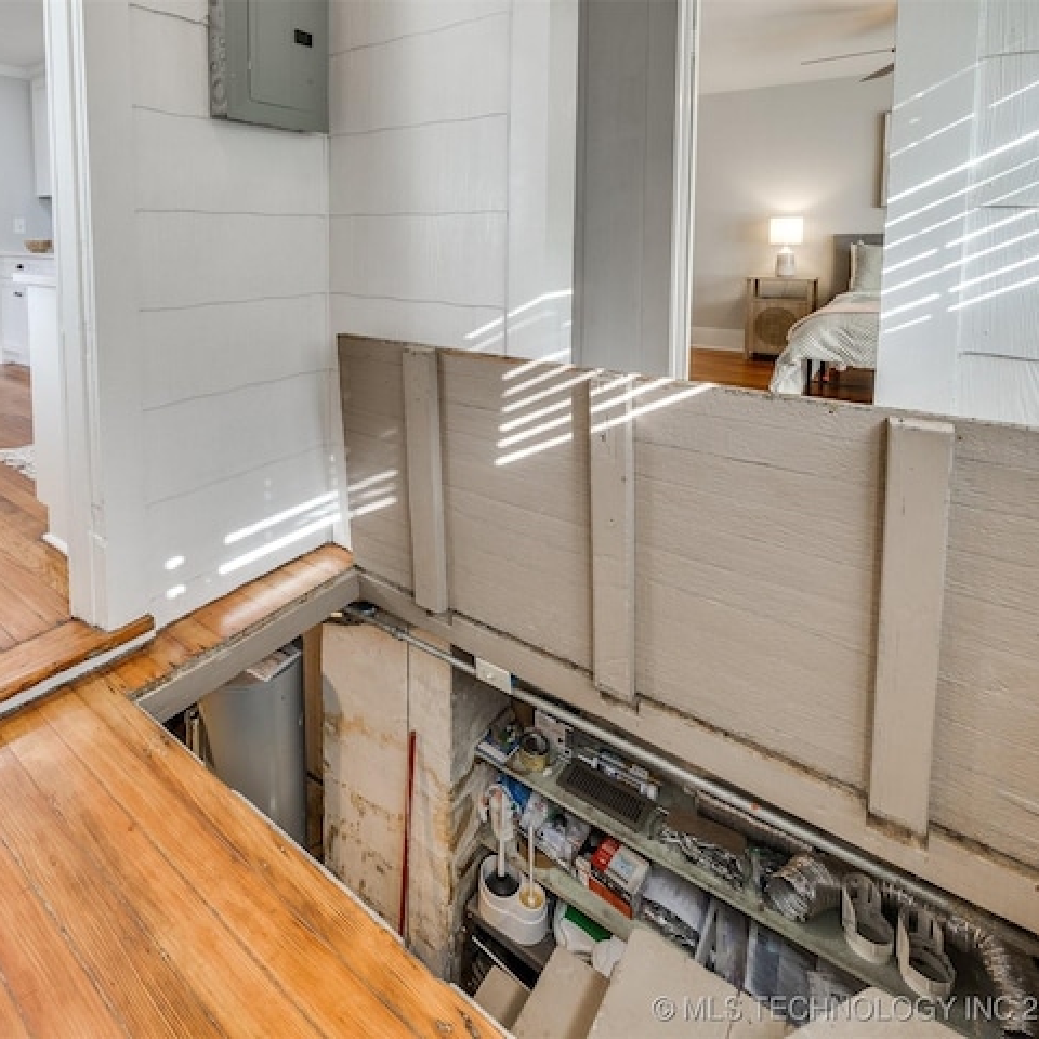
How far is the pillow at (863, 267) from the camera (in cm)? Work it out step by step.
Edge pixels: (867, 243), (864, 293)
Actual size ≈ 38.4 cm
Size in the image = √((867 - 864)² + (293 - 243)²) = 50 px
Focal length ≈ 830 px
Distance from the camera = focal length · actual size / size in the image = 830 · 38.4 / 50 = 637.4 cm
